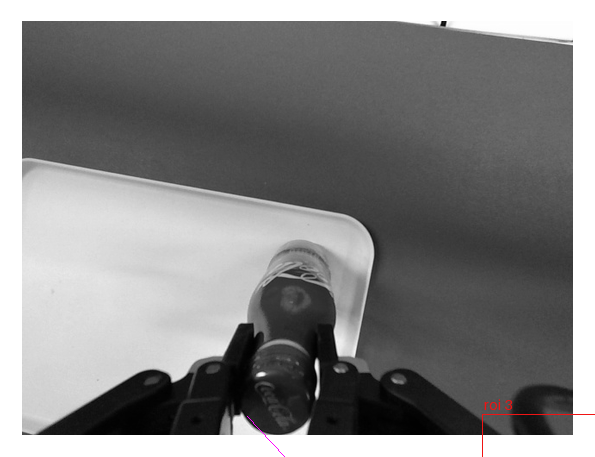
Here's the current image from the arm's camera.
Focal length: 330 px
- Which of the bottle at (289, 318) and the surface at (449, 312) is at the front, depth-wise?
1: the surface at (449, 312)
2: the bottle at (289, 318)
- 2
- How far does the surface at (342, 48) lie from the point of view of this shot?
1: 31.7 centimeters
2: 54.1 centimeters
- 1
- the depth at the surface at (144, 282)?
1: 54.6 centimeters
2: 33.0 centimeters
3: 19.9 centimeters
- 2
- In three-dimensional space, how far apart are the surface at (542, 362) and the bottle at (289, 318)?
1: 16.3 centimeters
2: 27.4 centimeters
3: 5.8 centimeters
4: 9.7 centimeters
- 2
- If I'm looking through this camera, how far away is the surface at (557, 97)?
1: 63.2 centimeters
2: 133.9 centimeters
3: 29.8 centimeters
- 3
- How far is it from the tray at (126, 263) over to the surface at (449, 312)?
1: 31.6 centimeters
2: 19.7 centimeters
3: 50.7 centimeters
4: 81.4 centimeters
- 1
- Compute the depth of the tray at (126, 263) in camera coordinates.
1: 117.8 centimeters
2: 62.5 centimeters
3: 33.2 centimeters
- 3
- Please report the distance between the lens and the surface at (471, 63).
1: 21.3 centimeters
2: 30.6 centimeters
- 2
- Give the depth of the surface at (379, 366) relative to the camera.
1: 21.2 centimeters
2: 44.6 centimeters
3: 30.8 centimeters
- 3
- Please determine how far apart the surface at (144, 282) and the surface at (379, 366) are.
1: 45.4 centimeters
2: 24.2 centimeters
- 2
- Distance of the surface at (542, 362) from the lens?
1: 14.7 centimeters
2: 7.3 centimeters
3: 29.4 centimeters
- 3
